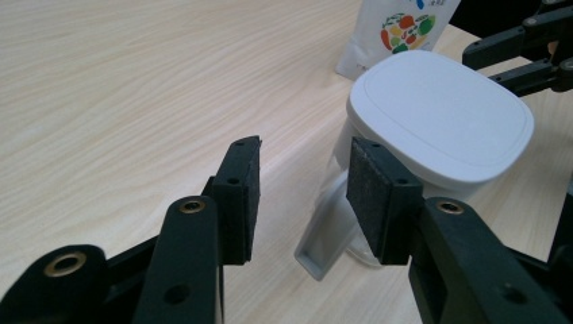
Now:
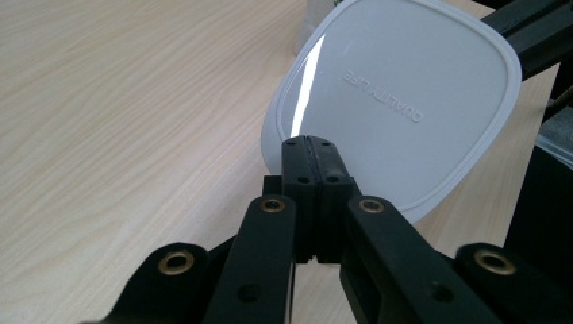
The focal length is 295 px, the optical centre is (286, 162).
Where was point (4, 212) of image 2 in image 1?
[54, 173]
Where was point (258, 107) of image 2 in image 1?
[300, 112]
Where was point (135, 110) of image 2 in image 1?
[185, 100]
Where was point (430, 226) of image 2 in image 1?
hidden
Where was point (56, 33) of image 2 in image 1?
[120, 29]
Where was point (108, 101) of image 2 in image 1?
[161, 90]
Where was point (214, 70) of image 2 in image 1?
[260, 76]
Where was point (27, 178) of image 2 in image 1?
[78, 146]
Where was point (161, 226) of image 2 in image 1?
hidden
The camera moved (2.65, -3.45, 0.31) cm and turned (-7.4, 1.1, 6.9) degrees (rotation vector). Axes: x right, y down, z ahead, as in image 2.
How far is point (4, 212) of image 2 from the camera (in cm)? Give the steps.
Same point in image 1: (54, 173)
Lens distortion: small
With the camera's turn undone = (54, 173) rotated by (7.4, -1.1, -6.9) degrees = (46, 163)
Shift in y = 163 − 212 = -49 px
Pixels from centre = 163 − 162 = 1 px
Depth = (focal length × move down − pixels from centre × move ahead) / shift = (295 × (-3.45) − 1 × 0.31) / (-49) = (-1017.75 − 0.31) / (-49) = -1018.06 / (-49) = 20.8 cm
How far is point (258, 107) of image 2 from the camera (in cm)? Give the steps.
Same point in image 1: (300, 112)
Lens distortion: small
With the camera's turn undone = (300, 112) rotated by (7.4, -1.1, -6.9) degrees = (286, 71)
Shift in y = 71 − 107 = -36 px
Pixels from centre = 71 − 162 = -91 px
Depth = (focal length × move down − pixels from centre × move ahead) / shift = (295 × (-3.45) − (-91) × 0.31) / (-36) = (-1017.75 − (-28.21)) / (-36) = -989.54 / (-36) = 27.5 cm
